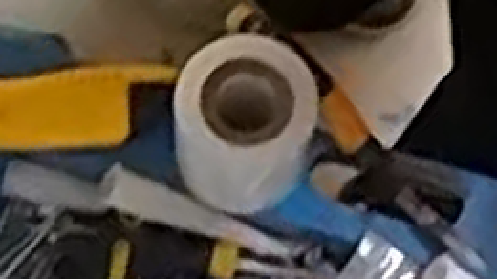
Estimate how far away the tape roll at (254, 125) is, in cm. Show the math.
Edge pixels: (245, 34), (245, 217)
Actual size ≈ 7.7 cm
Apparent size = 217 - 34 = 183 px
Focal length ≈ 1410 px
Distance = focal length · actual size / apparent size = 1410 · 7.7 / 183 = 59.3 cm
